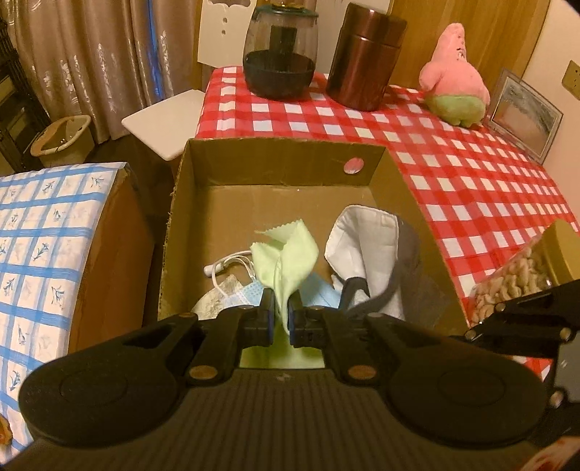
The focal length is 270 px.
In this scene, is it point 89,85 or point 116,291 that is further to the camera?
point 89,85

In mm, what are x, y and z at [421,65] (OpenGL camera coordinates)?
(335, 402, -507)

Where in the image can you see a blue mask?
[251, 293]

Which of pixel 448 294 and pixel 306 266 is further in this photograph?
pixel 448 294

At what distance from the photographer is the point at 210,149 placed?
0.847 ft

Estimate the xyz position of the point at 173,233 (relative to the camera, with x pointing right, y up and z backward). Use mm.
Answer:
(-82, -3, -191)

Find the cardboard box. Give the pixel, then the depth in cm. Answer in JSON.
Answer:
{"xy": [283, 158], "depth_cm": 28.0}

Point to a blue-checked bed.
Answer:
(48, 235)

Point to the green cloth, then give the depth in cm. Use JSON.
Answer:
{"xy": [290, 261], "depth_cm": 14.3}

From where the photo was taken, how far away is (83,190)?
0.623m

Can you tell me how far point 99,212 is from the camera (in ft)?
1.981

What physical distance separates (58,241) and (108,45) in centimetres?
118.0

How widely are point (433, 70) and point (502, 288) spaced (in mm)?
447

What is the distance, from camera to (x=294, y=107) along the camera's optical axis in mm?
426

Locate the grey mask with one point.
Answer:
[365,245]

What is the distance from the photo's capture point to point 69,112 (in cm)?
123.4

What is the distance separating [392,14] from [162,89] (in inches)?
51.68

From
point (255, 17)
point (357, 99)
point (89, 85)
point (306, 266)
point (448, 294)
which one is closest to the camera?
point (306, 266)

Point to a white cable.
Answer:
(224,265)

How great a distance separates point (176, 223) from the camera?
0.198 m

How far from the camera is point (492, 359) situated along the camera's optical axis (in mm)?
50

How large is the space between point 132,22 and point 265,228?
4.604 ft

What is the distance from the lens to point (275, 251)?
158mm
